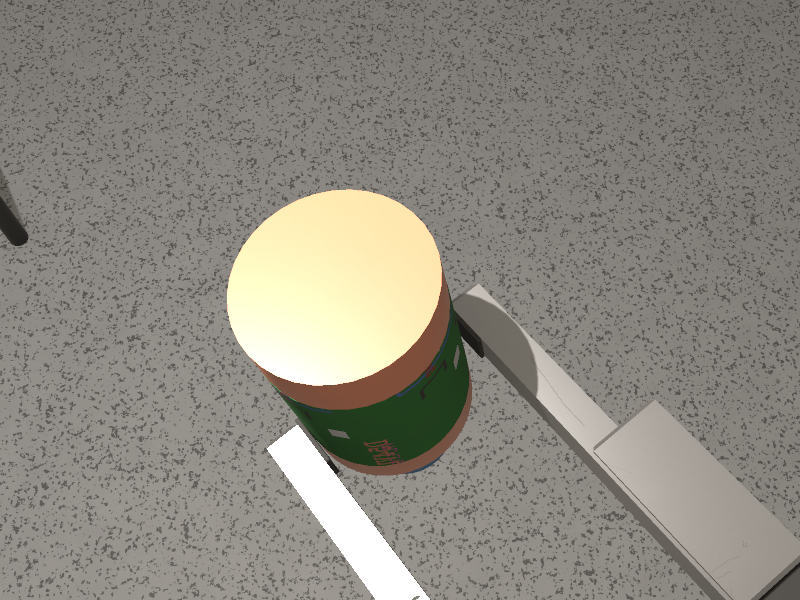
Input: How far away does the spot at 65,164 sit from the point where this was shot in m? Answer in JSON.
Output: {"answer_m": 1.419}
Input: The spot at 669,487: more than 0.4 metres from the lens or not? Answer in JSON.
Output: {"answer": false}
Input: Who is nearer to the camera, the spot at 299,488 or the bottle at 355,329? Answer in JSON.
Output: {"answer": "bottle at 355,329"}
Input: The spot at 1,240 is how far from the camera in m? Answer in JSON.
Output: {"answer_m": 1.359}
